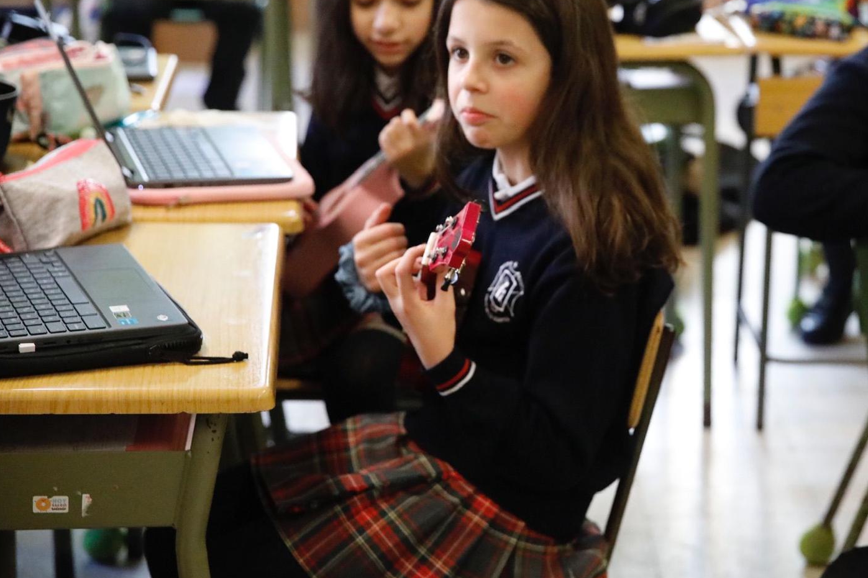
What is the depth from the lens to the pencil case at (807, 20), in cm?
284.6
